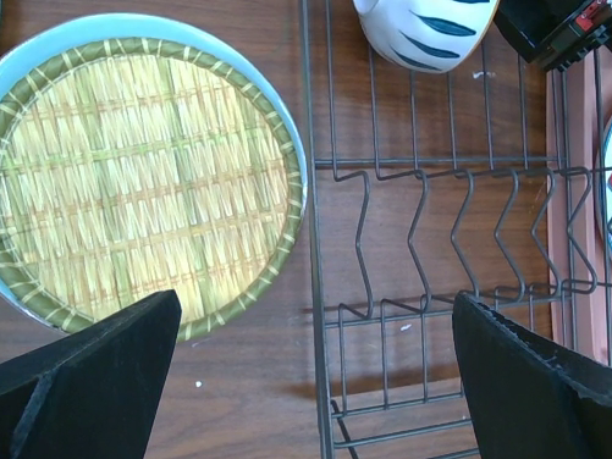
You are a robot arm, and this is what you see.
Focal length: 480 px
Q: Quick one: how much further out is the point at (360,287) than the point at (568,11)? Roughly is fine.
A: 135 mm
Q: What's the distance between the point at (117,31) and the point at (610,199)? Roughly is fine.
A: 372 mm
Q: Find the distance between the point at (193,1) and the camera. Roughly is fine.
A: 317 mm
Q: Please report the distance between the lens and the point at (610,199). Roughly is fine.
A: 362 mm
